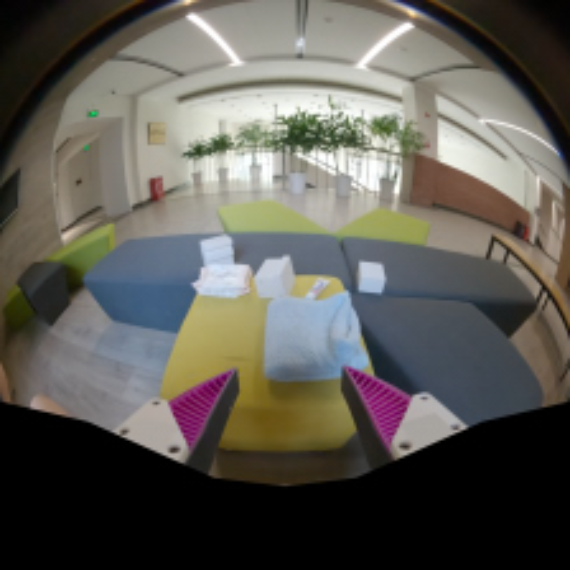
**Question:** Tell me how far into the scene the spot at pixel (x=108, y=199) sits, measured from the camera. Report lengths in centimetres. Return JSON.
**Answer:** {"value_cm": 370}

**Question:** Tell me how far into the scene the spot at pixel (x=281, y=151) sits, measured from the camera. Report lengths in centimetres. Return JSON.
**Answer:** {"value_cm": 391}

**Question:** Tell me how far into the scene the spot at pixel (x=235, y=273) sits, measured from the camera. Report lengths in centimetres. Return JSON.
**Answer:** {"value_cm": 61}

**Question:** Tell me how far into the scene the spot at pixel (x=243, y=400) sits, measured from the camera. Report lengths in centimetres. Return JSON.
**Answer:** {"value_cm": 35}

